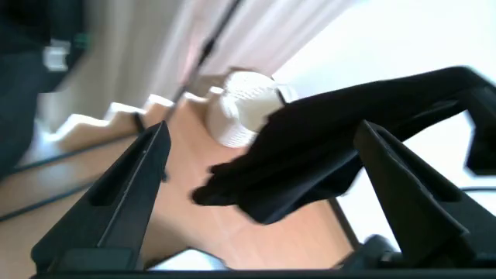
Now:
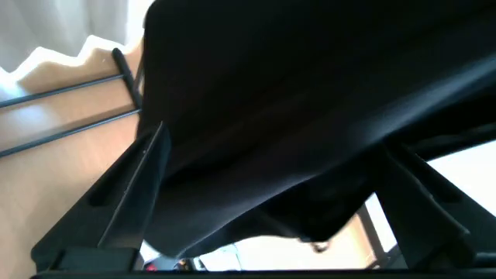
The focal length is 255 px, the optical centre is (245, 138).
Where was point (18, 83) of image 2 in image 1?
[57, 143]
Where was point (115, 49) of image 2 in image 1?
[135, 112]
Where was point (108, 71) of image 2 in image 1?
[129, 130]
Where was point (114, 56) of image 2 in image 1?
[134, 118]
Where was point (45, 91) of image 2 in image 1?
[78, 149]
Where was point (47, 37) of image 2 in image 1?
[86, 107]
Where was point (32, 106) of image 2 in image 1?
[67, 163]
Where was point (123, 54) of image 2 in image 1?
[142, 115]
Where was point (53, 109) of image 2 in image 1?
[84, 164]
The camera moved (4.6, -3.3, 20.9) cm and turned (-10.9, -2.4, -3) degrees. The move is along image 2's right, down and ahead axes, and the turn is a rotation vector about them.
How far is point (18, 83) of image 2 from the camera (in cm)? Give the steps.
Same point in image 1: (57, 143)
Lens distortion: small
Corrected for the turn = (57, 143) rotated by (10.9, 2.4, 3) degrees = (71, 85)
Parallax in x = 71 − 18 = 53 px
Pixels from centre = 71 − 245 = -174 px
Depth = (focal length × move right − pixels from centre × move ahead) ÷ parallax = (255 × 4.6 − (-174) × 20.9) ÷ 53 = (1173 − (-3636.6)) ÷ 53 = 4809.6 ÷ 53 = 90.7 cm
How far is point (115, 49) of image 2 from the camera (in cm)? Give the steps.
Same point in image 1: (135, 112)
Lens distortion: small
Corrected for the turn = (135, 112) rotated by (10.9, 2.4, 3) degrees = (146, 57)
Parallax in x = 146 − 115 = 31 px
Pixels from centre = 146 − 245 = -99 px
Depth = (focal length × move right − pixels from centre × move ahead) ÷ parallax = (255 × 4.6 − (-99) × 20.9) ÷ 31 = (1173 − (-2069.1)) ÷ 31 = 3242.1 ÷ 31 = 104.6 cm
